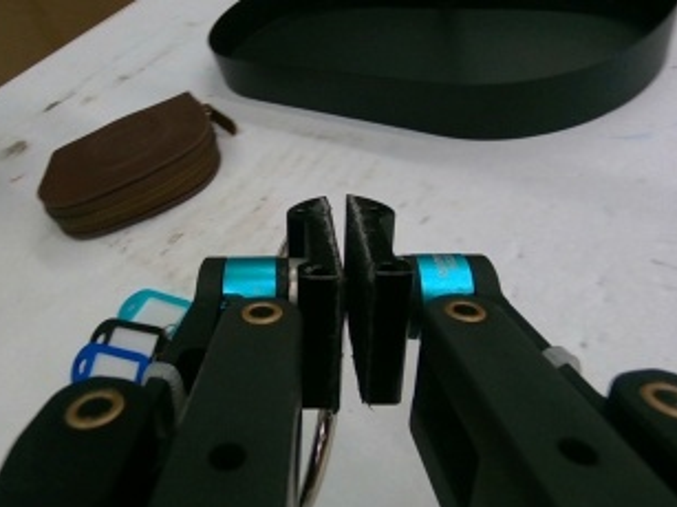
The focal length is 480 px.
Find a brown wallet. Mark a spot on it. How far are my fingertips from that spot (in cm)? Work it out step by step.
Where the fingertips would meet: pixel (335, 291), depth ≈ 11.2 cm
Brown wallet: pixel (126, 170), depth ≈ 26.1 cm
Ahead = object depth − fingertip depth = 26.1 − 11.2 = 14.9 cm
Right of the fingertips ≈ -10.2 cm
Down from the fingertips ≈ -5.7 cm
Distance = √(ahead² + right² + down²) = √(14.9² + (-10.2)² + (-5.7)²) = 18.9 cm
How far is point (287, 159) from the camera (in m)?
0.270
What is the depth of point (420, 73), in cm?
28.9
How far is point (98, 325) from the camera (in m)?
0.226
